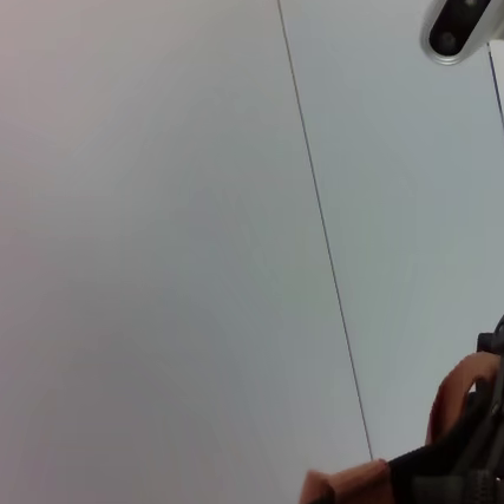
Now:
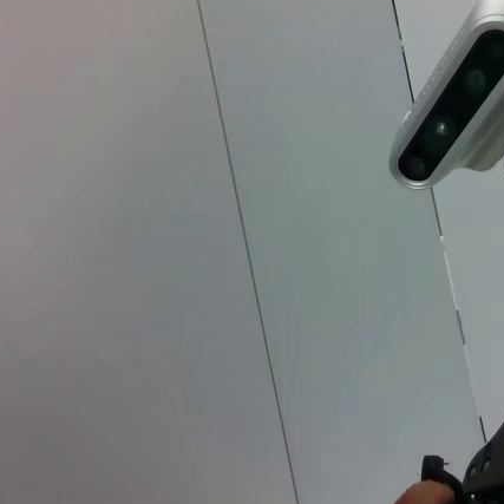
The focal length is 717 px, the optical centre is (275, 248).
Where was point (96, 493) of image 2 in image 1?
[165, 385]
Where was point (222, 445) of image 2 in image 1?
[282, 347]
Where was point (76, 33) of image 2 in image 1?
out of view
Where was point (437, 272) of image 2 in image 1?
[500, 186]
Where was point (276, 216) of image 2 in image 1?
[333, 128]
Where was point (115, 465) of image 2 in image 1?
[182, 360]
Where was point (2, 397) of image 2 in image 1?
[77, 294]
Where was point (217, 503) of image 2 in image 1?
[279, 400]
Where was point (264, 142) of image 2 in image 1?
[321, 53]
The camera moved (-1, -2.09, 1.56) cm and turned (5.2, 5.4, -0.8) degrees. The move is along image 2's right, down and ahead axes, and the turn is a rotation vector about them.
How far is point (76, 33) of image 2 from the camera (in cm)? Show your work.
Same point in image 1: out of view, so can't triangulate
Depth by eye ≈ 55.5 cm
